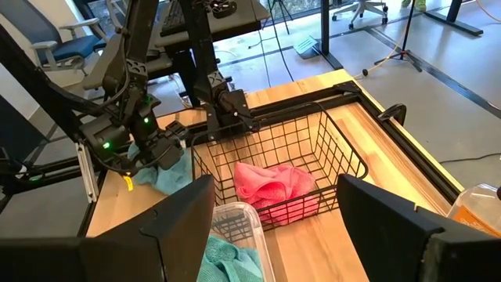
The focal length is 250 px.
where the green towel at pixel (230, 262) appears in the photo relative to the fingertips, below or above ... below
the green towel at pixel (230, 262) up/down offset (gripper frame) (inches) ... down 8.2
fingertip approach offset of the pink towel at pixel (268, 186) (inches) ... 12.2
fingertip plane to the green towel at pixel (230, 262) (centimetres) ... 15.5
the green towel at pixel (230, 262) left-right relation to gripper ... left
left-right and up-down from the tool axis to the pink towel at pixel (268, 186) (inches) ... right 0.5, then down 7.3
